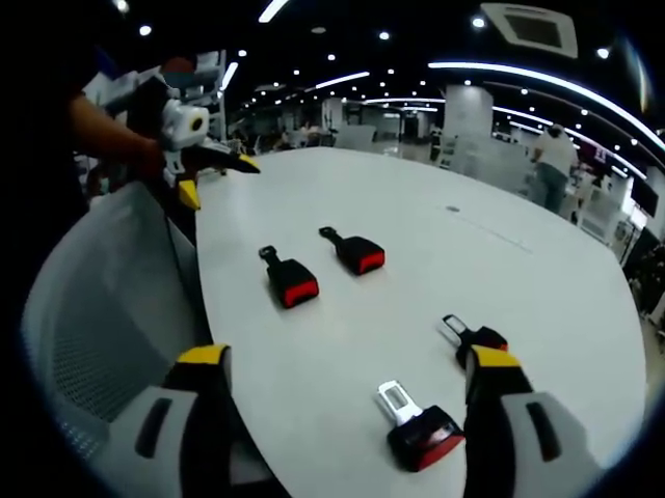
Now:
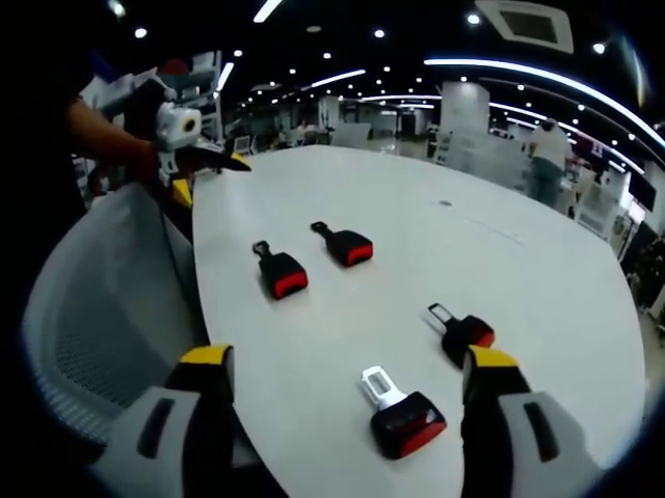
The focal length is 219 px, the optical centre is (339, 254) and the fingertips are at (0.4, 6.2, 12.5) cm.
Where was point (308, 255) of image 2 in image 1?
[317, 262]
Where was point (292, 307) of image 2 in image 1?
[303, 317]
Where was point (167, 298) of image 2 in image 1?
[170, 299]
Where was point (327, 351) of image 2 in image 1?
[341, 364]
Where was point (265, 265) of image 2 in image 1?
[273, 271]
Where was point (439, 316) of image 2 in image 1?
[453, 328]
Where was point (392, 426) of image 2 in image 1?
[410, 441]
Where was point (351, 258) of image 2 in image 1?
[363, 266]
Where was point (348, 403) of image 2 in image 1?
[363, 417]
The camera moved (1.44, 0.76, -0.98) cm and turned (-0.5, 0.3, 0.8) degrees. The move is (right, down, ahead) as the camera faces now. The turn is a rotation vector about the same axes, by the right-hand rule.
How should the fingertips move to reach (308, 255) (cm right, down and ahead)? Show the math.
In image 1: (317, 262)
Lens distortion: small
Corrected for the turn = (317, 262) rotated by (0.5, -0.3, -0.8) degrees = (316, 260)
Disparity in x = 316 - 308 = 8 px, too small to triangulate
Depth ≈ 34.7 cm
Right of the camera ≈ -5.0 cm
Down from the camera ≈ 0.3 cm
Offset = (right, down, depth) - fingertips = (-5.0, 0.3, 34.7) - (0.4, 6.2, 12.5) = (-5.4, -5.9, 22.2) cm
Is that point where the fingertips would close? no
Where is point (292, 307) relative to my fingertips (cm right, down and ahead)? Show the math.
In image 1: (303, 317)
Lens distortion: small
Corrected for the turn = (303, 317) rotated by (0.5, -0.3, -0.8) degrees = (303, 315)
Disparity in x = 303 - 292 = 11 px
Pixels from centre = 303 - 339 = -36 px
Depth = (focal length * move right - pixels from centre * move ahead) / disparity = (219 * 1.44 - (-36) * (-0.98)) / 11 = (315.36 - 35.28) / 11 = 280.08 / 11 = 25.5 cm
Right of the camera ≈ -5.6 cm
Down from the camera ≈ 6.5 cm
Offset = (right, down, depth) - fingertips = (-5.6, 6.5, 25.5) - (0.4, 6.2, 12.5) = (-6.0, 0.3, 13.0) cm
Is that point where the fingertips would close? no
